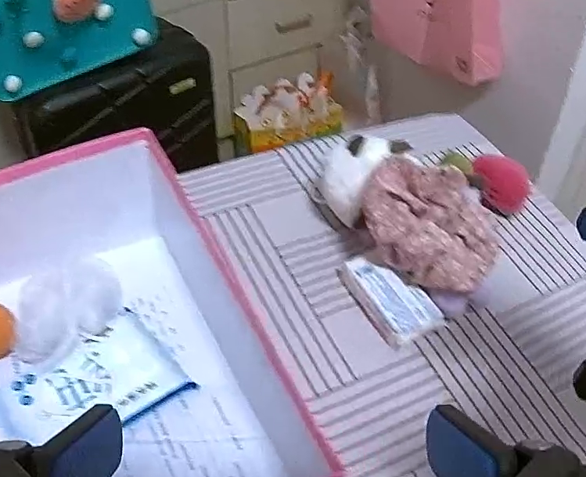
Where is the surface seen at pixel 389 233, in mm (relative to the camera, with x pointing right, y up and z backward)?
(66, 4, -398)

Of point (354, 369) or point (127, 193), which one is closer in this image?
point (354, 369)

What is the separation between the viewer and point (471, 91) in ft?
3.60

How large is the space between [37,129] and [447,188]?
69.5 cm

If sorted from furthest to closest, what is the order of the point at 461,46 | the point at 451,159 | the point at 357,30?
the point at 357,30 → the point at 461,46 → the point at 451,159

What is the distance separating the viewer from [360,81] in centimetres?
131.6

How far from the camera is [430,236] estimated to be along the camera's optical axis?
0.39 meters

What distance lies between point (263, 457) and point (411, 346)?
0.444 feet

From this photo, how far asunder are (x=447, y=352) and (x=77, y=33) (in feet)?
2.41

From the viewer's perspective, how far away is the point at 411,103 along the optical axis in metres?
1.29

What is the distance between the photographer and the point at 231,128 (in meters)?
1.39

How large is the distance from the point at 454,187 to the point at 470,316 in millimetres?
97

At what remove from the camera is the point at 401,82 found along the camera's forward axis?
1293 mm

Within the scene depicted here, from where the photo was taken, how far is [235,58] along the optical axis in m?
1.27

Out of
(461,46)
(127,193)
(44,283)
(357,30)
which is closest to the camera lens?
(44,283)

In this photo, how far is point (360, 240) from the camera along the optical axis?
475 millimetres

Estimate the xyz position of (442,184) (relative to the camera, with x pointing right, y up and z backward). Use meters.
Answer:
(0.108, 0.040, -0.412)

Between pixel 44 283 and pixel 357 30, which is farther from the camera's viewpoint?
pixel 357 30

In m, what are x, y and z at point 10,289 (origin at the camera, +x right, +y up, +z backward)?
(-0.220, -0.037, -0.419)

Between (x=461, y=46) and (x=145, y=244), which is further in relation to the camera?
(x=461, y=46)

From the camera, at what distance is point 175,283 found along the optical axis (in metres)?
0.44

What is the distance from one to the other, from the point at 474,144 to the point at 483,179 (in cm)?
11.5

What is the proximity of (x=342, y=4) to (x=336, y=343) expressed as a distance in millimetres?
1131
